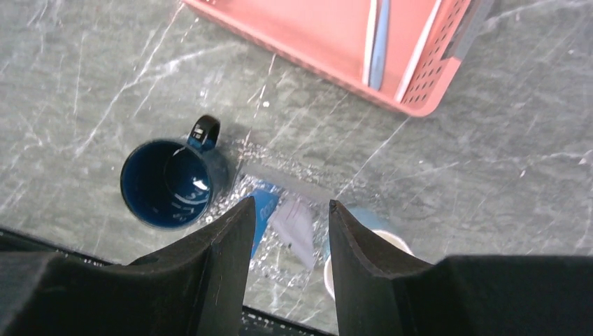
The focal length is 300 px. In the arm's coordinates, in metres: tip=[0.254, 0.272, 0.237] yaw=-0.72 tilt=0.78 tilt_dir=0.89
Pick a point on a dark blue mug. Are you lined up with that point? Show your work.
Dark blue mug: at (173, 178)
Where the gripper would land if it went straight down: (305, 165)
Gap right in the picture ≈ -0.158 m
Gap up in the picture ≈ -0.014 m
Picture right, in the arm's axes = (cos(yaw), sin(yaw)) = (cos(-0.72), sin(-0.72)) = (0.752, -0.659)
Picture up, in the arm's axes = (-sin(yaw), cos(yaw)) = (0.659, 0.752)
Move = gap right × picture right + gap up × picture up = -0.158 × (0.752, -0.659) + (-0.014) × (0.659, 0.752) = (-0.128, 0.094) m
Goal = tip + move = (0.254, 0.272) + (-0.128, 0.094) = (0.126, 0.366) m
Length of the move = √((-0.128)² + 0.094²) = 0.159 m
Lined up (within 0.02 m)? 0.159 ≥ 0.02, so no
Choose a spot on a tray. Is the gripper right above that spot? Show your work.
Tray: at (312, 31)
Where the gripper would land if it went straight down: (305, 165)
Gap right in the picture ≈ 0.008 m
Gap up in the picture ≈ 0.159 m
Picture right, in the arm's axes = (cos(yaw), sin(yaw)) = (cos(-0.72), sin(-0.72)) = (0.752, -0.659)
Picture up, in the arm's axes = (-sin(yaw), cos(yaw)) = (0.659, 0.752)
Move = gap right × picture right + gap up × picture up = 0.008 × (0.752, -0.659) + 0.159 × (0.659, 0.752) = (0.111, 0.114) m
Goal = tip + move = (0.254, 0.272) + (0.111, 0.114) = (0.365, 0.386) m
Length of the move = √(0.111² + 0.114²) = 0.159 m
Lined up (within 0.02 m)? 0.159 ≥ 0.02, so no
